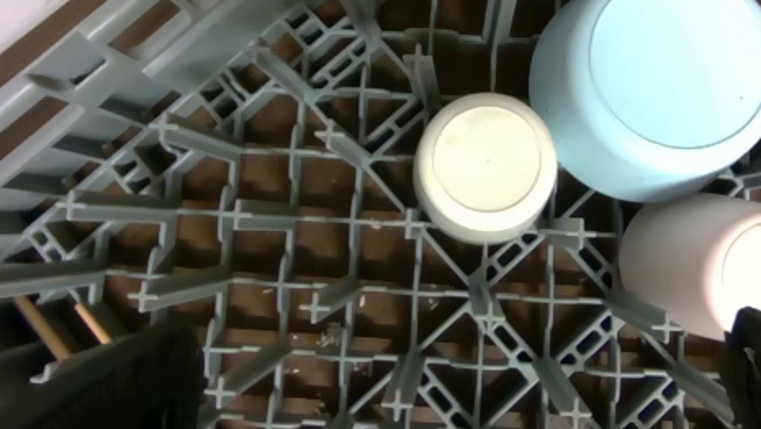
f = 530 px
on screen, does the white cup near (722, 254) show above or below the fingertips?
above
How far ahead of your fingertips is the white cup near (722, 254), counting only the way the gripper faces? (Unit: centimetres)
11.4
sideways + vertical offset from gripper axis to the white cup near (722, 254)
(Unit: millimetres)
right 111 / down 54
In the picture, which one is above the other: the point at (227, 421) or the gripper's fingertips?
the gripper's fingertips
